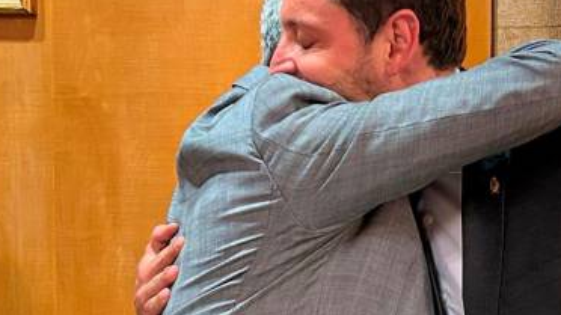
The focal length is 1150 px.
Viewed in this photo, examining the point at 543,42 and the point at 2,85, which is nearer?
the point at 543,42

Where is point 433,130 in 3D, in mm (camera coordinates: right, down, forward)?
(154, -28, 1160)

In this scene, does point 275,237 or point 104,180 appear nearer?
point 275,237

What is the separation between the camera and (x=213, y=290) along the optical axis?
1281mm

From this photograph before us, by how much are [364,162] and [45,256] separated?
5.78 feet

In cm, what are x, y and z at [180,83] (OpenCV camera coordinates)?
(-23, -17, 273)

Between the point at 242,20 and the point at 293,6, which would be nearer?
the point at 293,6

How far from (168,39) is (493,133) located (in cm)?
166

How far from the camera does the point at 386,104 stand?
1197 mm

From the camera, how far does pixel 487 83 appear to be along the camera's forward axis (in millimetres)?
1173

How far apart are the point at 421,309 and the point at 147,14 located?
1659mm

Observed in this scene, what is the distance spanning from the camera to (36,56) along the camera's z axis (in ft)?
9.15

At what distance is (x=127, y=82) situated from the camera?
108 inches

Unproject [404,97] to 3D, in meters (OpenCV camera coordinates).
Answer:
(0.13, -0.06, 1.20)

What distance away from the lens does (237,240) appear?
126 centimetres

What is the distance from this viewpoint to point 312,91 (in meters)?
1.27

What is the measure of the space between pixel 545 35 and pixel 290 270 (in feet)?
4.87

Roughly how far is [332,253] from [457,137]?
0.63 feet

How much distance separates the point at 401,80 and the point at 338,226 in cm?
23

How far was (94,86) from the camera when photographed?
2.77 meters

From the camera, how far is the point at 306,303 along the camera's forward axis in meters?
1.23
